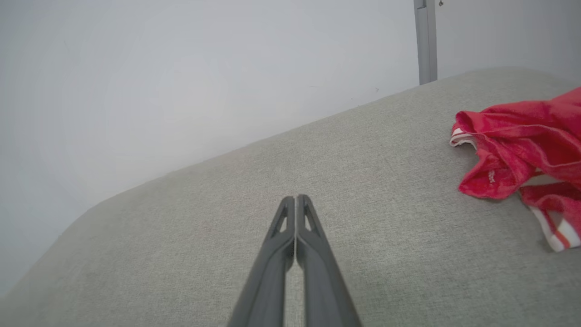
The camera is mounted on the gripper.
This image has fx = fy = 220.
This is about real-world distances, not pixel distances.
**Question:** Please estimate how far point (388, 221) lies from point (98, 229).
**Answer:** 556 mm

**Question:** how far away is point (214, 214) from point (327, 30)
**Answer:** 455 mm

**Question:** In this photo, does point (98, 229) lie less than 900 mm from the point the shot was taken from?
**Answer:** yes

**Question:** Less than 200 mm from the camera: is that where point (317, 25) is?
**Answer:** no

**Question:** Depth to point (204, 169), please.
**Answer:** 444 mm

